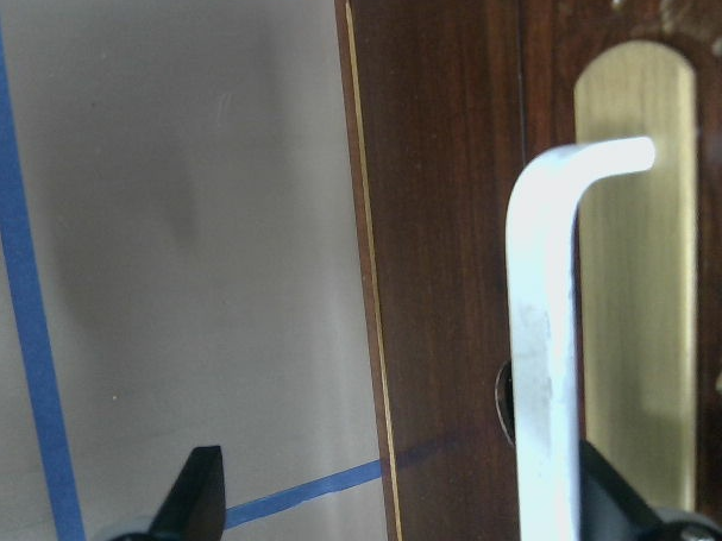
### To move the brass plate at pixel (634, 269) off the picture by the shortest route, should it be slid left or right?
right

### If the robot shifts sideways to the camera's right, does it go toward or away from the brass plate at pixel (634, 269)?
toward

